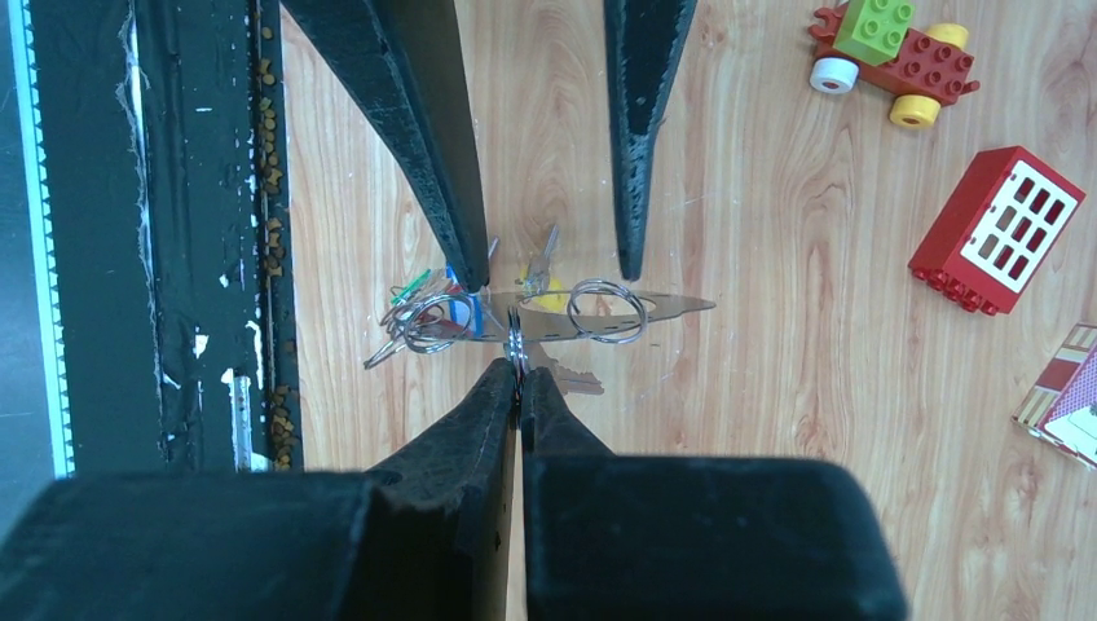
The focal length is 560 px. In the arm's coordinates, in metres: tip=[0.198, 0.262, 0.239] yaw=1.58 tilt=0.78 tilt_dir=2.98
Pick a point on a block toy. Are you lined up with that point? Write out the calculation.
Block toy: at (1010, 206)
Spot straight below the gripper: (482, 297)
Error right in the image ≈ 0.353 m
Error up in the image ≈ 0.059 m
Image right, in the arm's axes = (cos(yaw), sin(yaw)) = (cos(1.58), sin(1.58)) = (-0.009, 1.000)
Image up, in the arm's axes = (-sin(yaw), cos(yaw)) = (-1.000, -0.009)
Move = error right * image right + error up * image up = 0.353 * (-0.009, 1.000) + 0.059 * (-1.000, -0.009) = (-0.062, 0.352) m
New position = tip + move = (0.198, 0.262) + (-0.062, 0.352) = (0.136, 0.614) m
Length of the move = sqrt((-0.062)^2 + 0.352^2) = 0.357 m
Lined up (within 0.02 m)? 0.357 >= 0.02, so no
